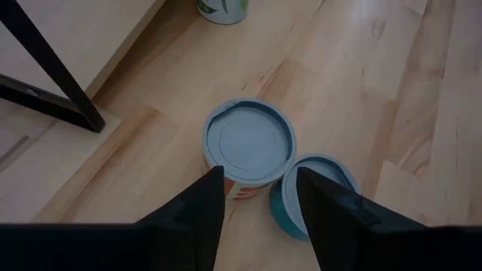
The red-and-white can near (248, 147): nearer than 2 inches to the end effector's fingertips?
nope
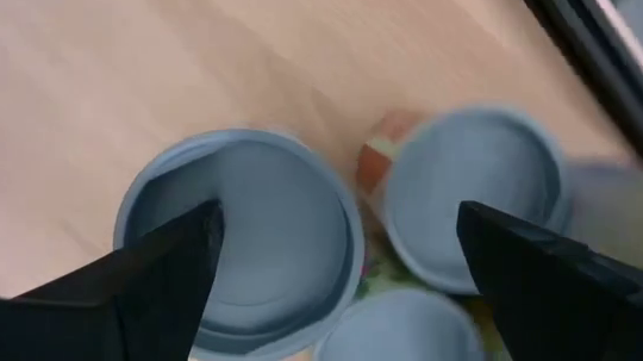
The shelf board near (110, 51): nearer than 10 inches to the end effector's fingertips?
yep
